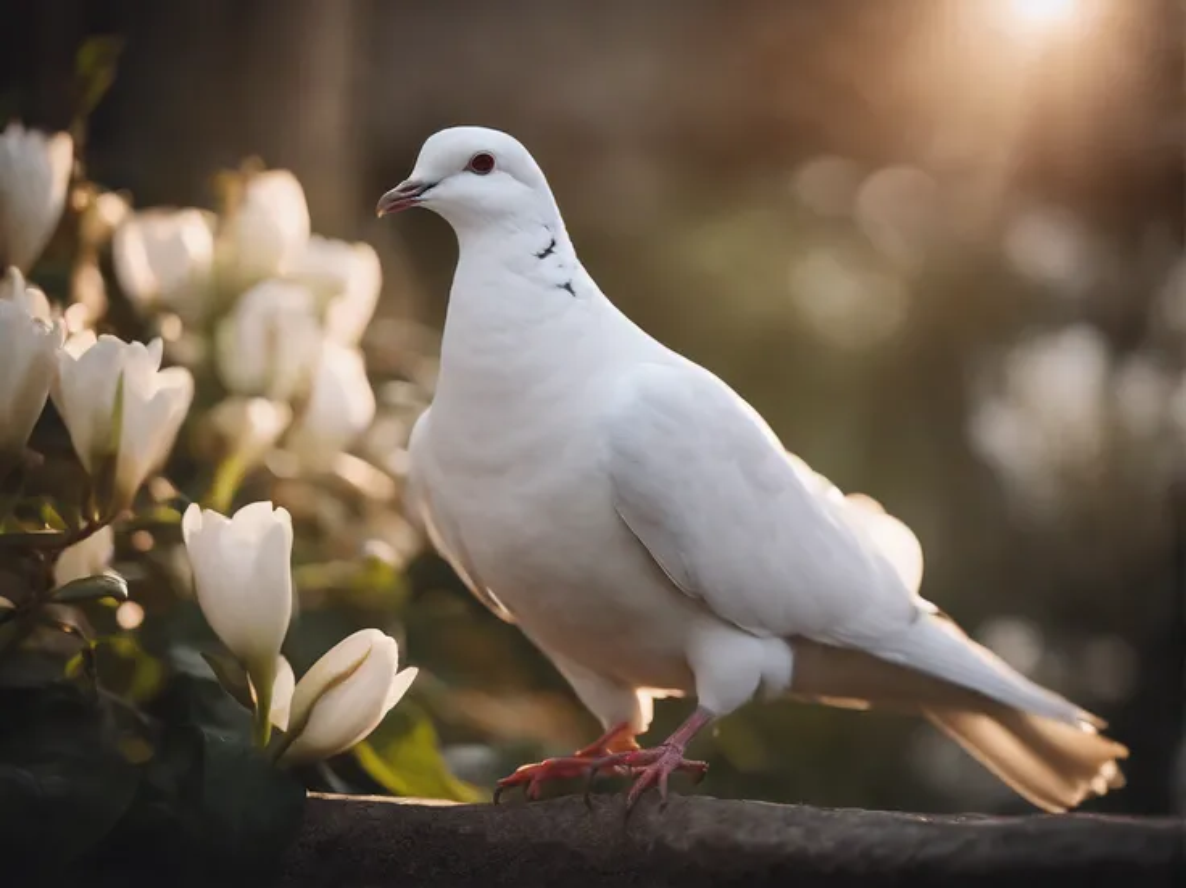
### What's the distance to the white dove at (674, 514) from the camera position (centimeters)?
65.3 centimeters.

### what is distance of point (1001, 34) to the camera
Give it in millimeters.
909 millimeters.

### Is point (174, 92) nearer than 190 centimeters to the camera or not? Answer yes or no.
Yes.

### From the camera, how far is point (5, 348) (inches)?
21.8 inches.

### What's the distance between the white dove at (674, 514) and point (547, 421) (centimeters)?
4.7 centimeters.

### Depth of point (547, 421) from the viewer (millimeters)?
651 millimeters.

